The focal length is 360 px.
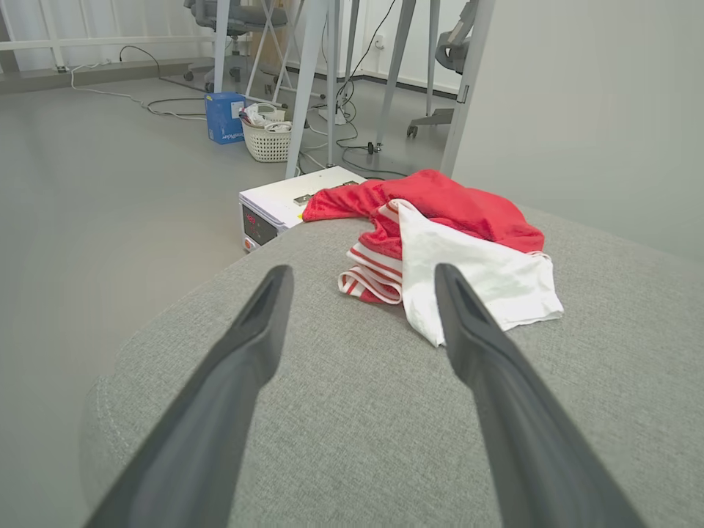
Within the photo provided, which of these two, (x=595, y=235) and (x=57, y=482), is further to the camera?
(x=57, y=482)

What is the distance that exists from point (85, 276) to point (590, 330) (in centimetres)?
106.7

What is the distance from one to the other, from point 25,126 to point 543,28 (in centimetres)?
228.6

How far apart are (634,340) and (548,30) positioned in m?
0.539

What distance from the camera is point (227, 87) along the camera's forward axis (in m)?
2.349

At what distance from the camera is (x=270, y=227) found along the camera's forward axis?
0.814m

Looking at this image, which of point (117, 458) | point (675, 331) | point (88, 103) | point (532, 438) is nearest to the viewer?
point (532, 438)

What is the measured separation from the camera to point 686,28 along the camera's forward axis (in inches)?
18.30

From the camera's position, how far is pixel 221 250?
100.9 cm

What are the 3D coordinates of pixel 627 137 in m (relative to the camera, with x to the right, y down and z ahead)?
(0.449, -0.207, 0.567)

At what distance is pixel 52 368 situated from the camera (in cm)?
68.7

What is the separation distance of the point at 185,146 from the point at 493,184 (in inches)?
56.23

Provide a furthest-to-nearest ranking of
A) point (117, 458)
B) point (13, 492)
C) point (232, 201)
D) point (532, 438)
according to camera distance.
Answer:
point (232, 201), point (13, 492), point (117, 458), point (532, 438)

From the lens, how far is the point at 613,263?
14.51 inches

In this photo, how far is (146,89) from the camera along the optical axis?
240.3cm

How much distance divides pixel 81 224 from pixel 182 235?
1.080 feet

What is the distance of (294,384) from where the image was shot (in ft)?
0.786

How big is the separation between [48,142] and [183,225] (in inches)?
42.06

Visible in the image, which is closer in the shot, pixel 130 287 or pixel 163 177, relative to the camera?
pixel 130 287

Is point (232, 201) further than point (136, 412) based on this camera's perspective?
Yes

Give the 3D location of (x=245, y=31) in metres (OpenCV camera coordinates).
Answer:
(-0.684, -1.495, 2.215)

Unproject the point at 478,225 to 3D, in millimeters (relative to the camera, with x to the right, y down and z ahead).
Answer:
(115, -35, 325)

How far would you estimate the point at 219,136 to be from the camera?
5.153 ft
